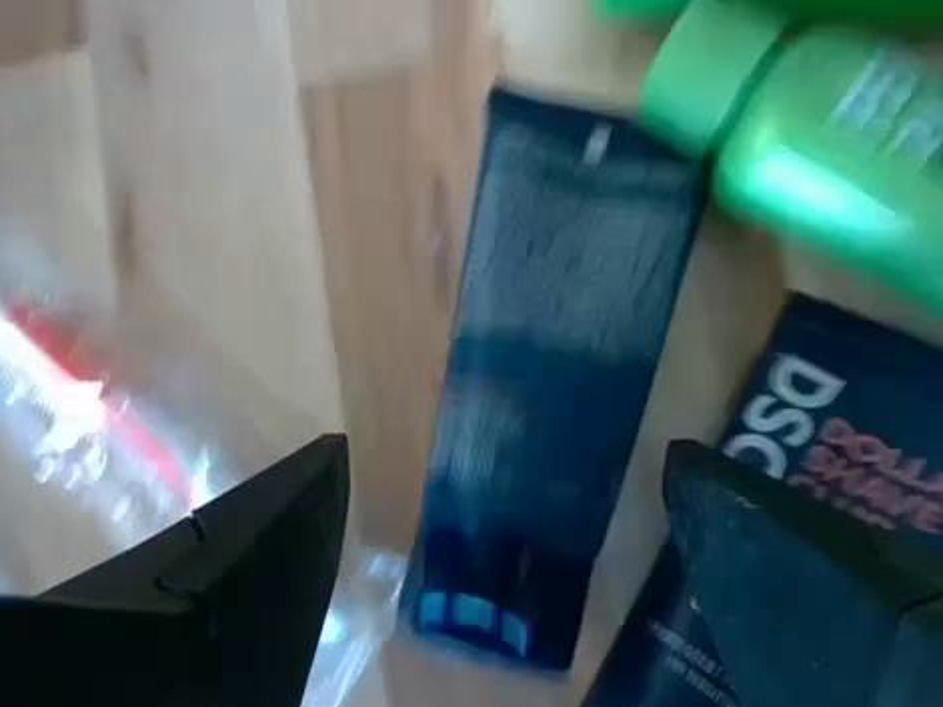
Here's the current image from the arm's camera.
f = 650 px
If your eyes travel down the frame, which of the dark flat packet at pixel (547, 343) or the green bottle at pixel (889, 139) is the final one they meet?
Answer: the dark flat packet
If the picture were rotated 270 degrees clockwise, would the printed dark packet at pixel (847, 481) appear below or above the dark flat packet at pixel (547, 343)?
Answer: above
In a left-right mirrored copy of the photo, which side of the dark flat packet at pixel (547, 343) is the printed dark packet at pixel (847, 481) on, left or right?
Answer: left
